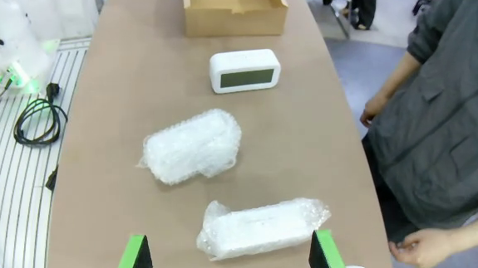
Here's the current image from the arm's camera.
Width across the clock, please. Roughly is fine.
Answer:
Approx. 3 inches
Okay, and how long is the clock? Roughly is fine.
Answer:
Approx. 6 inches
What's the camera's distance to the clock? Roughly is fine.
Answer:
Approx. 22 inches
